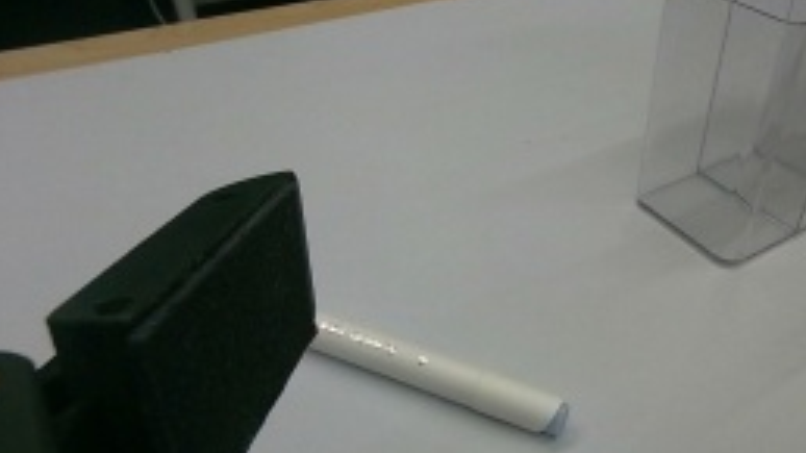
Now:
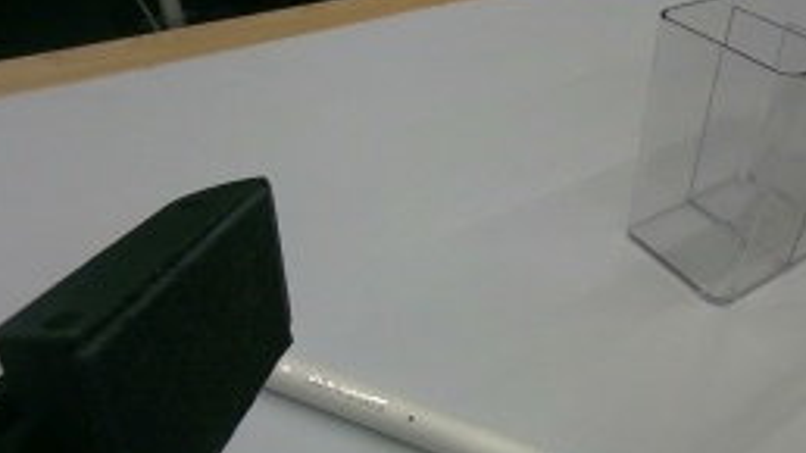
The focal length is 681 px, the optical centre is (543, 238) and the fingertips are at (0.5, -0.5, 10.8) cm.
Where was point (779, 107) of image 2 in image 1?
[781, 85]
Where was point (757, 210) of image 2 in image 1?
[763, 182]
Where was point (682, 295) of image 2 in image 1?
[691, 258]
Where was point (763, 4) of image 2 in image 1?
out of view
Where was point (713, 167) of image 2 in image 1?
[720, 144]
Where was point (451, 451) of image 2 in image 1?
[461, 394]
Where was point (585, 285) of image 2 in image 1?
[595, 250]
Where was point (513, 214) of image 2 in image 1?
[524, 184]
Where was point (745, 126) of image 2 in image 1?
[748, 107]
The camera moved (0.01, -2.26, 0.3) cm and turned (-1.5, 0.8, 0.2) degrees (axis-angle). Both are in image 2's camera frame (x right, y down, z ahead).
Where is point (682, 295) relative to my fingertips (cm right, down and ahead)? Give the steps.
Match in image 1: (691, 258)
Lens distortion: small
Corrected for the turn = (691, 258) rotated by (1.5, -0.8, -0.2) degrees = (681, 240)
Shift in y = 240 − 295 = -55 px
Pixels from centre = 240 − 238 = 2 px
Depth = (focal length × move down − pixels from centre × move ahead) ÷ shift = (681 × (-2.26) − 2 × 0.3) ÷ (-55) = (-1539.06 − 0.6) ÷ (-55) = -1539.66 ÷ (-55) = 28.0 cm
Right of the camera = (x − centre x) × depth ÷ focal length = (682 − 543) × 28.0 ÷ 681 = 5.7 cm
Down from the camera = (y − centre y) × depth ÷ focal length = (295 − 238) × 28.0 ÷ 681 = 2.3 cm
Offset = (right, down, depth) − fingertips = (5.7, 2.3, 28.0) − (0.5, -0.5, 10.8) = (5.2, 2.8, 17.2) cm
Would the fingertips close on that exact spot? no
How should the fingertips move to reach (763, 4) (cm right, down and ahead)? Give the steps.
Match in image 1: out of view, so can't triangulate
Estimated depth ≈ 27.8 cm
Right of the camera = (x − centre x) × depth ÷ focal length = (763 − 543) × 27.8 ÷ 681 = 9.0 cm
Down from the camera = (y − centre y) × depth ÷ focal length = (4 − 238) × 27.8 ÷ 681 = -9.6 cm
Offset = (right, down, depth) − fingertips = (9.0, -9.6, 27.8) − (0.5, -0.5, 10.8) = (8.5, -9.1, 17.0) cm
Would the fingertips close on that exact spot? no
